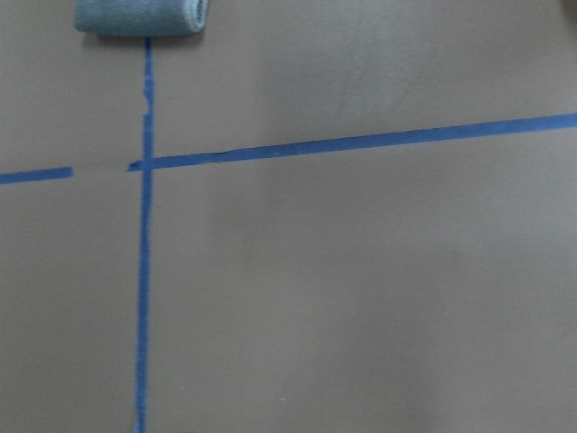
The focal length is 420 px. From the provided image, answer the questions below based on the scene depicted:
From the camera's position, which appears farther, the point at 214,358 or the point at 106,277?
the point at 106,277

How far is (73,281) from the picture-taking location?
1.174 ft

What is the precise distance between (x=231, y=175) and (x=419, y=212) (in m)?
0.152

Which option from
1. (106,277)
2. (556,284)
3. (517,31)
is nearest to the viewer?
(556,284)

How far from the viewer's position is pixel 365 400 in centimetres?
30.1

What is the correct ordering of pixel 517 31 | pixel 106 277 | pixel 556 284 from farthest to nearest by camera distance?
pixel 106 277, pixel 517 31, pixel 556 284

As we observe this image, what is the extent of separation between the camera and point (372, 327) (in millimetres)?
307

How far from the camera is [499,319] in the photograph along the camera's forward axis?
0.291 metres

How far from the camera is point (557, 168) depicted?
297 millimetres

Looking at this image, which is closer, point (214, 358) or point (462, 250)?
point (462, 250)

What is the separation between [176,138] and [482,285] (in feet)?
0.881

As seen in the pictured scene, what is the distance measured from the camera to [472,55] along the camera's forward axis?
1.047ft

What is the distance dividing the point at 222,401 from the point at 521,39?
0.358 meters

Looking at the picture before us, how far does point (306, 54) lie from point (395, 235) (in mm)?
165

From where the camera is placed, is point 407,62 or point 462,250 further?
point 407,62

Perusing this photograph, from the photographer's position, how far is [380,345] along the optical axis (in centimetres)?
30.4

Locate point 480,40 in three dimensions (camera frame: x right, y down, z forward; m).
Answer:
(0.147, -0.134, 0.319)

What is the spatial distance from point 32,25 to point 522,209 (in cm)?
46.5

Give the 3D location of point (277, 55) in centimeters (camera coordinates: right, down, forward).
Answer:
(-1.0, -13.4, 35.0)

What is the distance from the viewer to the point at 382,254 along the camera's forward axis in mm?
312

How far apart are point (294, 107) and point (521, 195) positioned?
183mm

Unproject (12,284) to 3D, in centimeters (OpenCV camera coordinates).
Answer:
(-24.6, 6.2, 36.9)

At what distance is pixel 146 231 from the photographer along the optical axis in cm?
35.1
